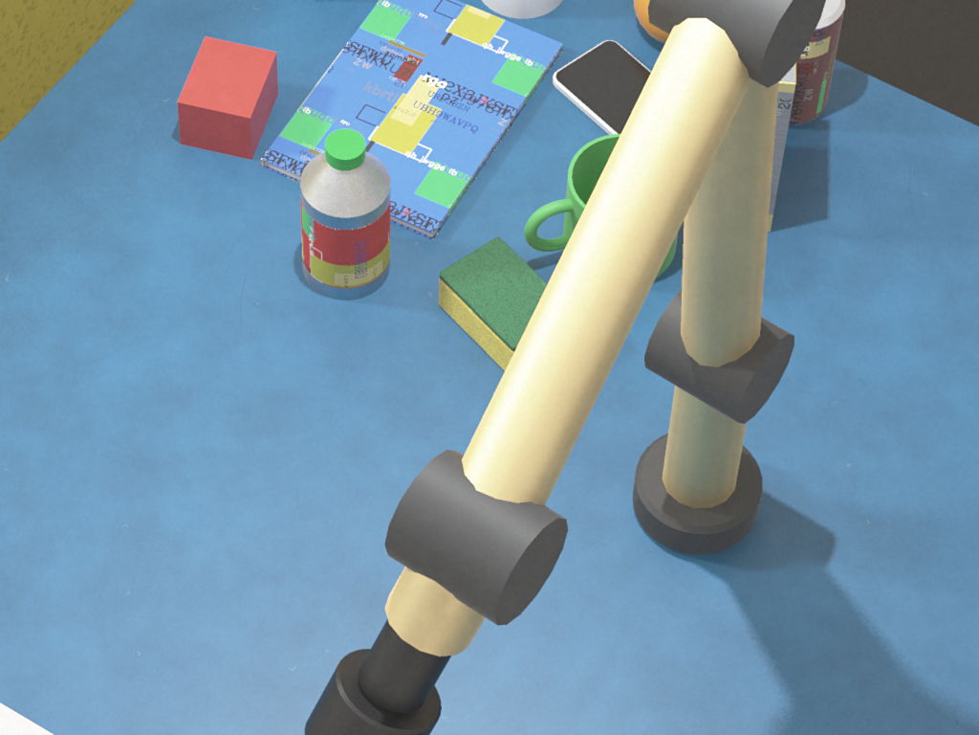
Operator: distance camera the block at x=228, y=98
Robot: 2.37m
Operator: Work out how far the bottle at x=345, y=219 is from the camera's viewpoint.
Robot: 2.24m
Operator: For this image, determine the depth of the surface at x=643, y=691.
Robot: 2.13m
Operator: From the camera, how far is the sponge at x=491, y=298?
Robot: 2.28m
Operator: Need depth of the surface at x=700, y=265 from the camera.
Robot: 1.94m
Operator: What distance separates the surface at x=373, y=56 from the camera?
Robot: 2.46m
